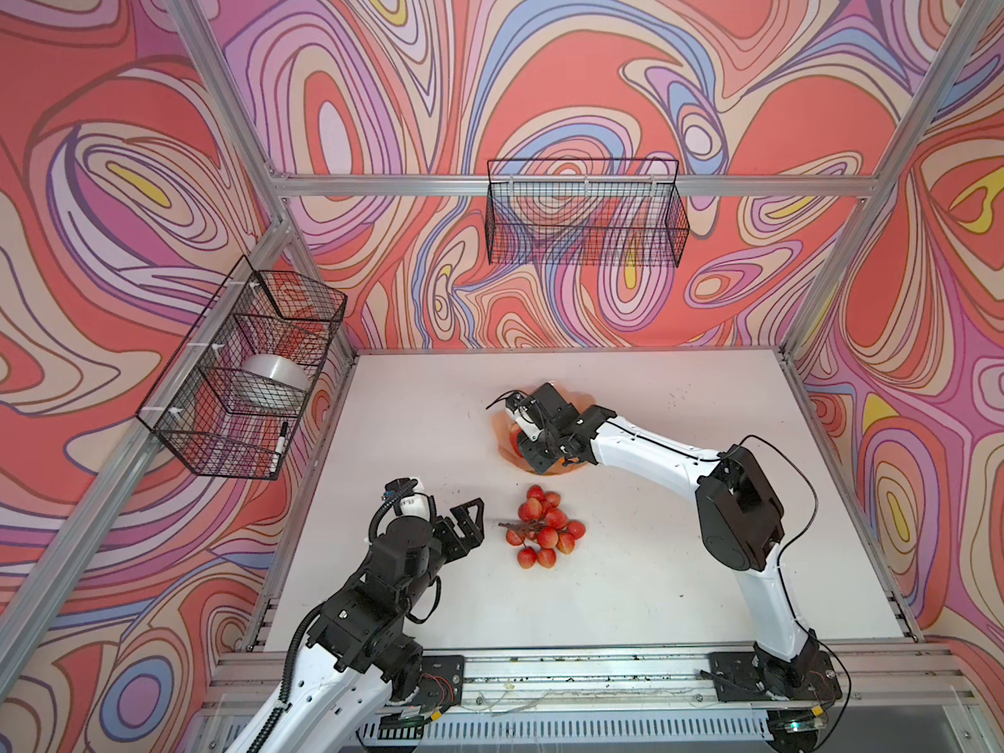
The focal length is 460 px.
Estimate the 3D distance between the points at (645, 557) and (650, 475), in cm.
33.6
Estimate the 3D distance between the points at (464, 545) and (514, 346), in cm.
69.7
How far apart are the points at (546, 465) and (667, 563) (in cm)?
30.1
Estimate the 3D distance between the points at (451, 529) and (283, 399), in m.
0.349
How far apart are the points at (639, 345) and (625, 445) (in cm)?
68.9
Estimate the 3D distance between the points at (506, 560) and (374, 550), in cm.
36.4
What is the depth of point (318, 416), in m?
1.123
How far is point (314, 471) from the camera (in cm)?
106.1
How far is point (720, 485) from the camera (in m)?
0.531
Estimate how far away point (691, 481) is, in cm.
55.2
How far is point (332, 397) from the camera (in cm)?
119.4
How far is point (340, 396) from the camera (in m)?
1.195
